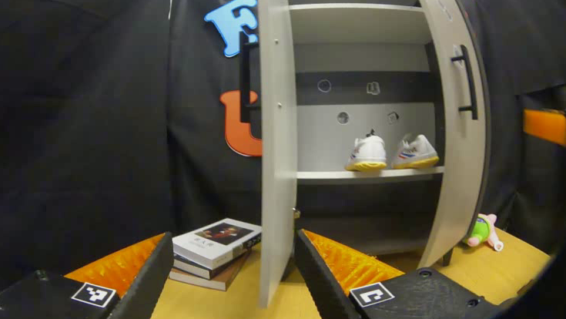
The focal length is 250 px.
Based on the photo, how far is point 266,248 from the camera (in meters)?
0.31

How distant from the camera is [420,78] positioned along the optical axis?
710mm

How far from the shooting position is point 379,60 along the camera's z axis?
71.4 cm

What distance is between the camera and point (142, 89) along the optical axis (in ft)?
2.55

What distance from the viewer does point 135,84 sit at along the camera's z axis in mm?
744

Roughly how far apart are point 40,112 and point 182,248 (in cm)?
59.6

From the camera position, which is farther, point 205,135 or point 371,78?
point 205,135

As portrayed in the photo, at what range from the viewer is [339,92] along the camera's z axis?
74.8 centimetres

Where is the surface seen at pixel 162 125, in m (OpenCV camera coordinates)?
(-0.483, -0.145, 0.892)

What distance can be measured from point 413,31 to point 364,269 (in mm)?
757

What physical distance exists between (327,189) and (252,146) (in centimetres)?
34.4

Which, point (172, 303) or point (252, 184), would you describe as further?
point (252, 184)

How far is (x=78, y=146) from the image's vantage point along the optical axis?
1.841ft

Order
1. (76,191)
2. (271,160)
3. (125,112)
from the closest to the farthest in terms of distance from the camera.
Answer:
(271,160)
(76,191)
(125,112)

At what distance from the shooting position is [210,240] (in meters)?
0.65

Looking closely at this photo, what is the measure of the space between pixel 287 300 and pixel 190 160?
728mm

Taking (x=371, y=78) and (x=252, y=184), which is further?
(x=252, y=184)

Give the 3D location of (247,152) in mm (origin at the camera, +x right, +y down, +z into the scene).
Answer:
(-138, -32, 957)

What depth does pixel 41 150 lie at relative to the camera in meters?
0.44

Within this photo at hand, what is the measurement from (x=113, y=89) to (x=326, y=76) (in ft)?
2.38

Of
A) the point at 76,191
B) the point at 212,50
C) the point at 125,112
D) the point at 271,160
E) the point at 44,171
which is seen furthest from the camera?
the point at 212,50

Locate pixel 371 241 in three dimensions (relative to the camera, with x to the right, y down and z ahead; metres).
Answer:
(0.252, 0.263, 0.625)

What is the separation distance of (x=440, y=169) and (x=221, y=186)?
2.620ft
